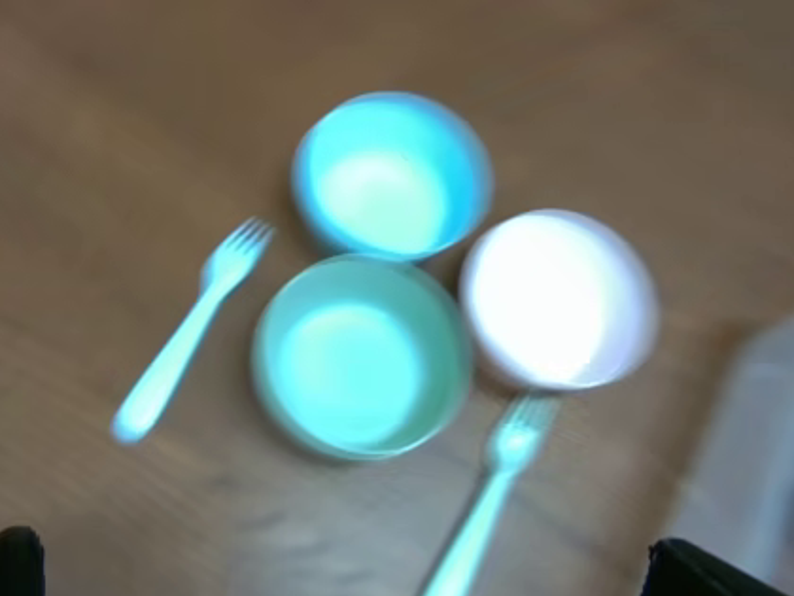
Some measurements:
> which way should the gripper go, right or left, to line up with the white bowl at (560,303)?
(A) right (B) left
A
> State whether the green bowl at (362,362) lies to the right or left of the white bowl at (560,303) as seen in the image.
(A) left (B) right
A
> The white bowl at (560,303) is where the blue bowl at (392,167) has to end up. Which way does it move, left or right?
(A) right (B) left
A
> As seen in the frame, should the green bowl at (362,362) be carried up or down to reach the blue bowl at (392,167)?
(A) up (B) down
A
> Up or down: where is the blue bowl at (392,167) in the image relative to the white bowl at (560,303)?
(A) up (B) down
A
